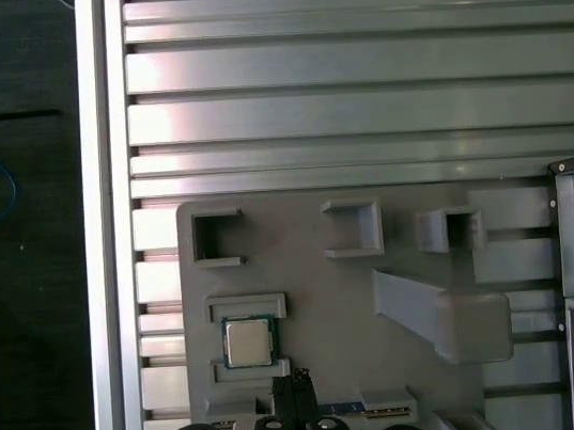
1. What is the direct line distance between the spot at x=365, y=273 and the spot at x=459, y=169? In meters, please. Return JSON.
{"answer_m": 0.109}
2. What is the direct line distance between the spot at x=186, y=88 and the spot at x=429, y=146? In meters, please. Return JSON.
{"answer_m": 0.191}
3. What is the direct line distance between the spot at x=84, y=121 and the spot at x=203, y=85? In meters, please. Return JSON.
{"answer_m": 0.095}
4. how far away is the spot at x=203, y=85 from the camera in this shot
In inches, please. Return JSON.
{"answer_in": 12.7}
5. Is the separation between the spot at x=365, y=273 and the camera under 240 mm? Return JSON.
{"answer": false}
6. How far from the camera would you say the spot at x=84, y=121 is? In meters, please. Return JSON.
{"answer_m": 0.318}
